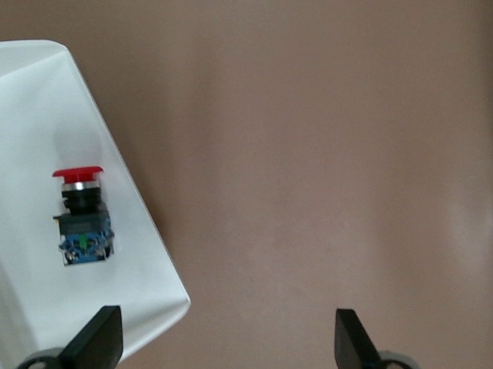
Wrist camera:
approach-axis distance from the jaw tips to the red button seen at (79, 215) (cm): 14.1
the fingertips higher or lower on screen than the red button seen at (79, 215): lower
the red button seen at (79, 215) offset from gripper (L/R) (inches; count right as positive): -5.3
